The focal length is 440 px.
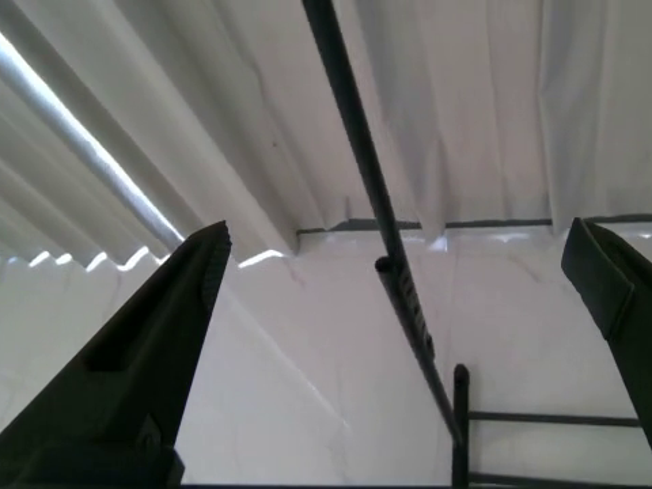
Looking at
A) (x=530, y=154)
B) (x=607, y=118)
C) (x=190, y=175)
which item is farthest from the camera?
(x=190, y=175)

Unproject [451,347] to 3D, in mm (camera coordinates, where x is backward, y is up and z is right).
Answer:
(-1206, -288, 353)

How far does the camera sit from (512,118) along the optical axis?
1136 mm

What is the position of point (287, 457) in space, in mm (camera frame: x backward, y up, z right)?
(-1171, -564, -100)

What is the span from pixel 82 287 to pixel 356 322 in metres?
1.215

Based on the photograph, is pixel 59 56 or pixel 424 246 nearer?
pixel 59 56

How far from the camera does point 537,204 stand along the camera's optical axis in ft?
4.276

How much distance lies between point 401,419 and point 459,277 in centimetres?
46.1

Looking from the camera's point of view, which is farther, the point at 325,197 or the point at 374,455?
the point at 325,197

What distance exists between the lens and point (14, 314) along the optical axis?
1.924 m

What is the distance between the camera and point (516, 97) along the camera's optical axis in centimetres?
108.2

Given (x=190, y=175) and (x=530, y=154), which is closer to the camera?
(x=530, y=154)

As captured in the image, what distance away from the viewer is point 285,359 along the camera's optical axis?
4.474 ft

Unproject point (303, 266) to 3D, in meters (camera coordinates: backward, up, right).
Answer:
(-1.576, -0.080, -0.076)

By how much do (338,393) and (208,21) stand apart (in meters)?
1.037

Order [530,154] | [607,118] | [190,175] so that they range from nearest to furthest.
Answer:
[607,118] → [530,154] → [190,175]

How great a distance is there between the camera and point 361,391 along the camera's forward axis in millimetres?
1214

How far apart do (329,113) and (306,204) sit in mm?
404

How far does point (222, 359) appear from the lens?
1.442 m

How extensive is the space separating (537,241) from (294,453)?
0.942 meters

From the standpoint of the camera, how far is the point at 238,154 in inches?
53.81

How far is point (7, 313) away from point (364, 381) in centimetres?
161.1

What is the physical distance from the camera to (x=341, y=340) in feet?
4.395
